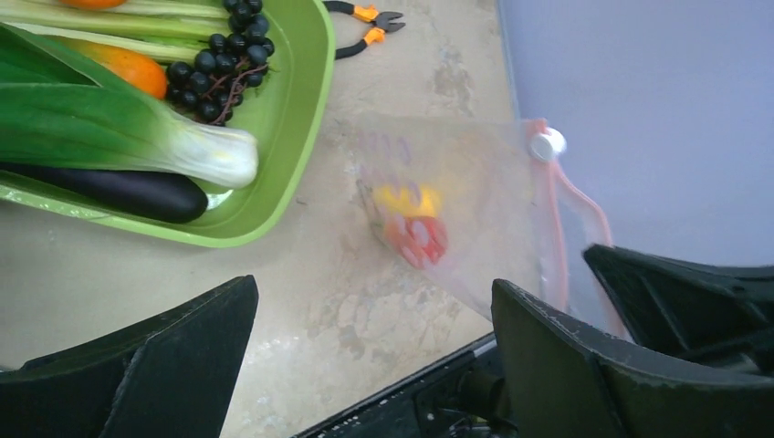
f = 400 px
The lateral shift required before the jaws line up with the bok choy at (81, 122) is 19 cm left.
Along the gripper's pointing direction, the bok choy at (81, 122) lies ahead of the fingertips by 13 cm.
